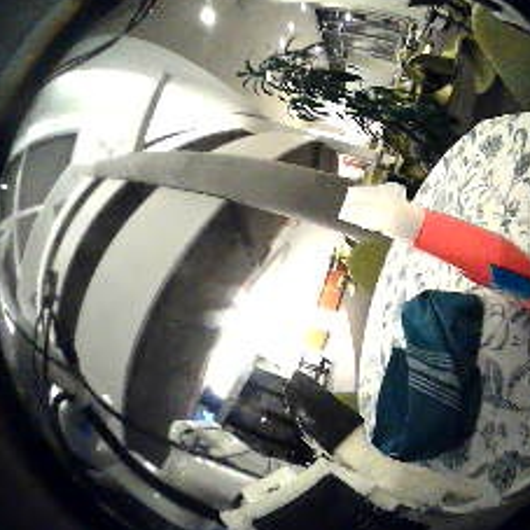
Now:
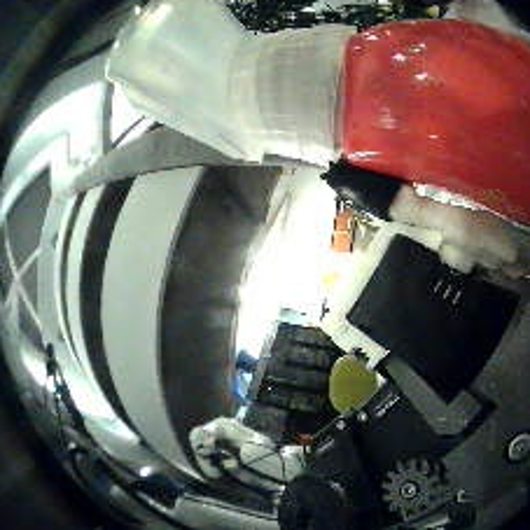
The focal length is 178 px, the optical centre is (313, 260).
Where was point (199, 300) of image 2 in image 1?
[185, 320]
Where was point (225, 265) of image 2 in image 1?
[217, 294]
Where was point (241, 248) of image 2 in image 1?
[235, 283]
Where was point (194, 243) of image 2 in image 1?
[197, 266]
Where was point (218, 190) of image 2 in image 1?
[228, 224]
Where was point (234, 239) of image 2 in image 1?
[232, 273]
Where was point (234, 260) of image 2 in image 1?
[226, 293]
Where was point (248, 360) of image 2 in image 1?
[212, 400]
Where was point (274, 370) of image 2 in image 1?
[240, 412]
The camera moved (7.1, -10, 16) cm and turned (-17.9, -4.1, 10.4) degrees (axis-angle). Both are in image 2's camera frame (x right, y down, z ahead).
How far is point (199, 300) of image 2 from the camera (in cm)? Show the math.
Same point in image 1: (185, 320)
Lens distortion: too large to triangulate
Depth by eye: about 188.5 cm
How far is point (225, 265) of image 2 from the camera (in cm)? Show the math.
Same point in image 1: (217, 294)
Lens distortion: too large to triangulate
Depth by eye: about 228.8 cm
